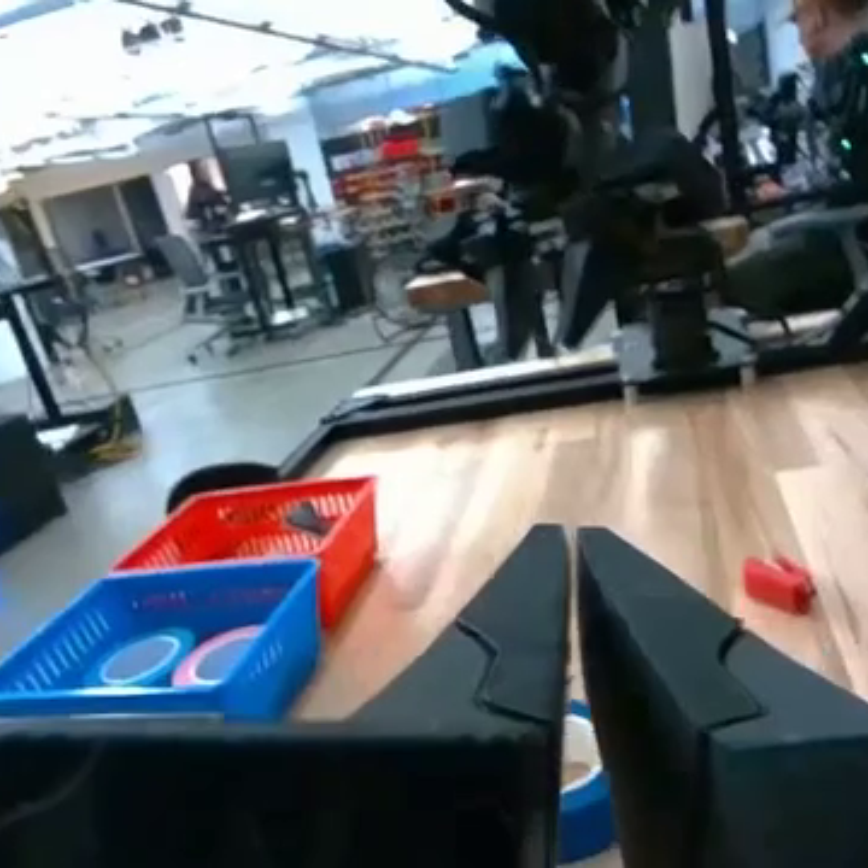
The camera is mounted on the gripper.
The left/right gap between the gripper fingers and the blue tape roll at <577, 823> measures 18 mm right.
In the gripper frame, the vertical correction needed to align with the blue tape roll at <577, 823> is 177 mm down.
Depth-wise, along the approach, the blue tape roll at <577, 823> lies in front of the fingers by 127 mm.
